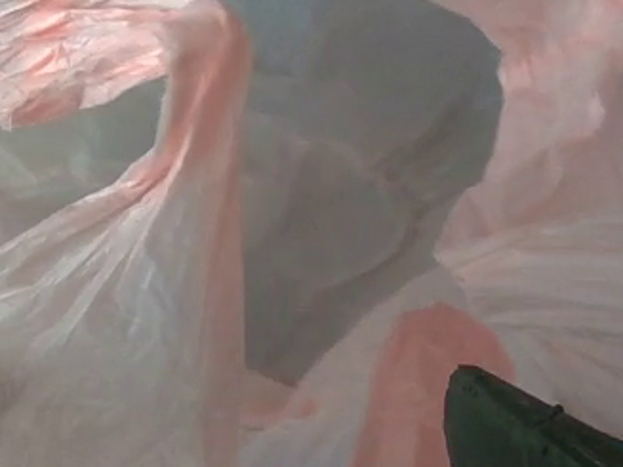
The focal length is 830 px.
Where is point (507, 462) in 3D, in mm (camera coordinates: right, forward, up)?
(28, 123, -34)

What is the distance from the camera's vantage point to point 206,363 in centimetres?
14.7

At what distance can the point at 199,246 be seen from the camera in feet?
0.477

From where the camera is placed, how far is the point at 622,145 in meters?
0.189

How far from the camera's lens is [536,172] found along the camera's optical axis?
0.184 meters

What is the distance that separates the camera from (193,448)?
0.147 m

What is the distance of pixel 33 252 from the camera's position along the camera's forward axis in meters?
0.144

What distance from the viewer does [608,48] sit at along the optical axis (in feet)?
0.608

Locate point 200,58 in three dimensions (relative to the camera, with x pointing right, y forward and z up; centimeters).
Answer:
(-2.0, 14.4, 3.0)

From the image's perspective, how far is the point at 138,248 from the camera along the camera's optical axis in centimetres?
14.4

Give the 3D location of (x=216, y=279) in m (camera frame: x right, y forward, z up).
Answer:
(-0.017, 0.147, -0.008)

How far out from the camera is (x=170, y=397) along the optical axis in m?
0.146
